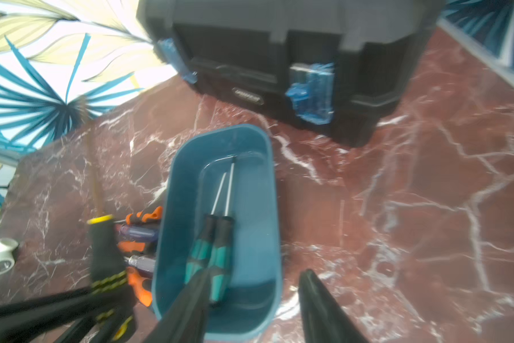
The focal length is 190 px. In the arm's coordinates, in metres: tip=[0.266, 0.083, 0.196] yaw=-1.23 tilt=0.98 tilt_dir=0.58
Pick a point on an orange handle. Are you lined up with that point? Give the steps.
Orange handle: pixel (140, 283)
Spot straight below the gripper: (300, 277)
Error right in the picture: about -0.237 m
Error up in the picture: about -0.011 m
Picture right, in the arm's axes = (cos(yaw), sin(yaw)) = (cos(-1.23), sin(-1.23)) = (0.334, -0.942)
Picture up, in the arm's axes = (-sin(yaw), cos(yaw)) = (0.942, 0.334)
Move = error right * picture right + error up * picture up = -0.237 * (0.334, -0.942) + (-0.011) * (0.942, 0.334) = (-0.090, 0.220) m
Target = tip + move = (0.266, 0.083) + (-0.090, 0.220) = (0.176, 0.303) m
Distance to move = sqrt((-0.090)^2 + 0.220^2) = 0.238 m
Lined up (within 0.02 m)? 0.238 >= 0.02, so no
